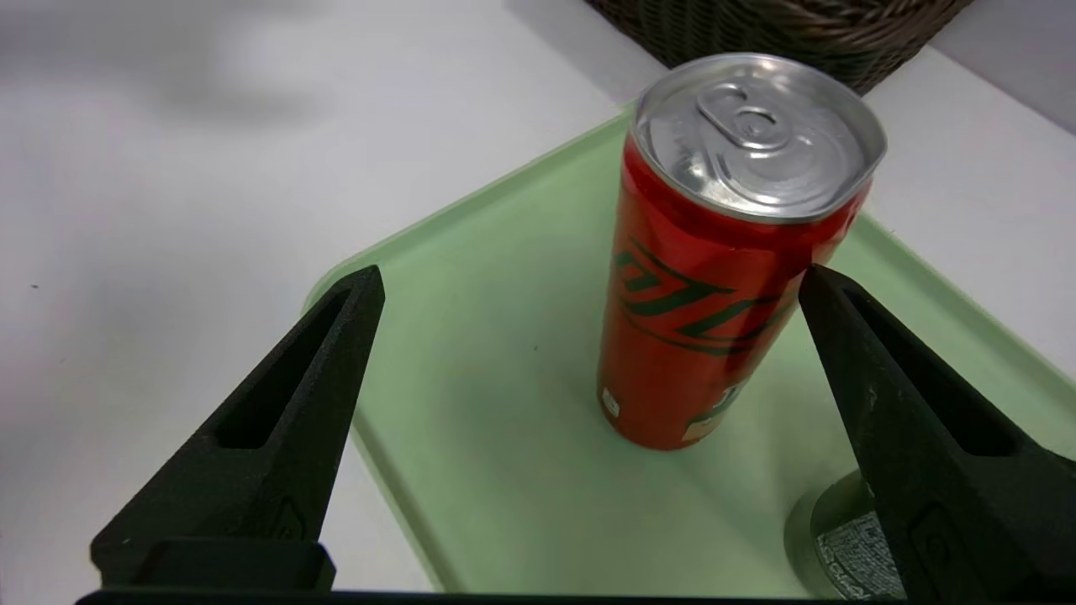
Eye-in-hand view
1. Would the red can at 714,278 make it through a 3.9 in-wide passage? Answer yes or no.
Yes
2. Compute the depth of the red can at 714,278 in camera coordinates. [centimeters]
13.0 cm
